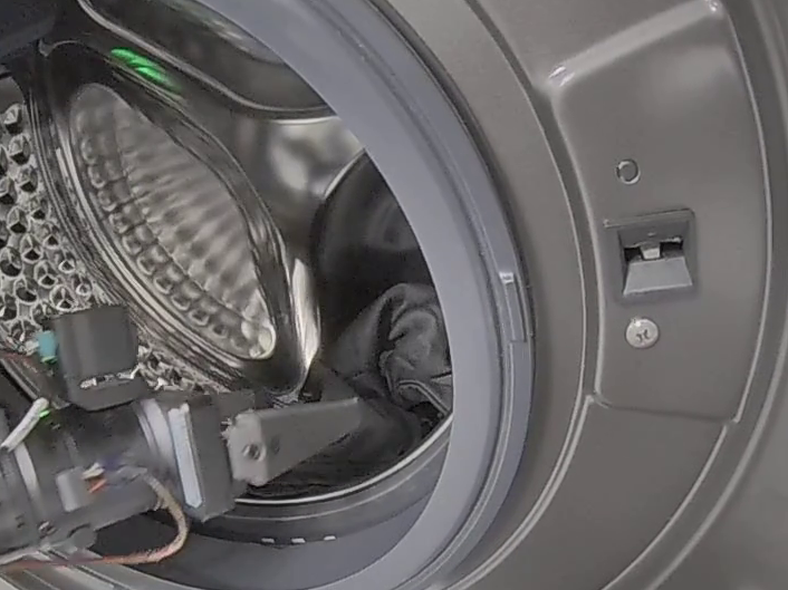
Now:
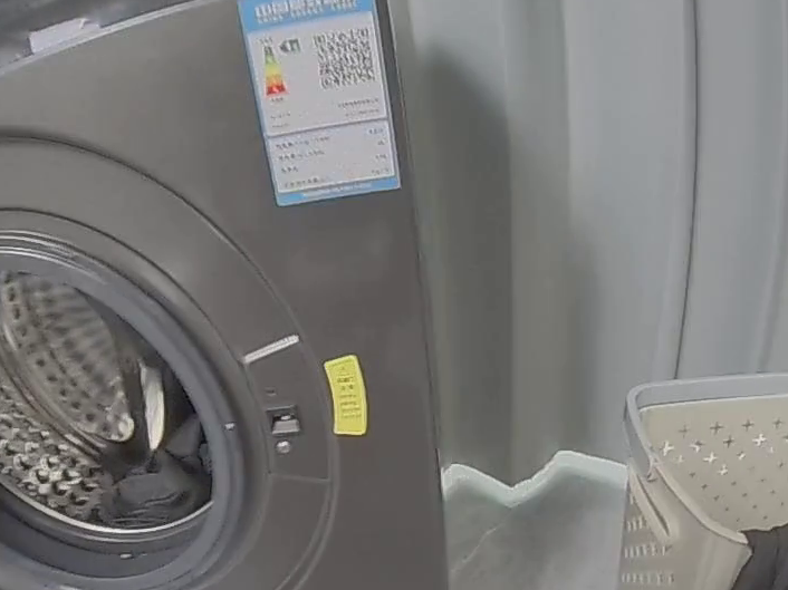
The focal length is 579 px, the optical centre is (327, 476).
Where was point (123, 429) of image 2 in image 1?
[264, 343]
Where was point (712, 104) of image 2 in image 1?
out of view
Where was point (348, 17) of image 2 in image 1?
out of view
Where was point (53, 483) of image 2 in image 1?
hidden
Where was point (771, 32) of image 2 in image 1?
out of view
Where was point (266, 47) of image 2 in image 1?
out of view
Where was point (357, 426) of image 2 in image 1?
out of view
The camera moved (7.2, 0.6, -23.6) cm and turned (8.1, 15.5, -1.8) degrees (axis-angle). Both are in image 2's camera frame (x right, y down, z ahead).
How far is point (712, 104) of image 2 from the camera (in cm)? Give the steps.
Match in image 1: out of view, so can't triangulate
Depth ~ 65.4 cm
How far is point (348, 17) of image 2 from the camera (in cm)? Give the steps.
Match in image 1: out of view, so can't triangulate
Depth ~ 23.6 cm
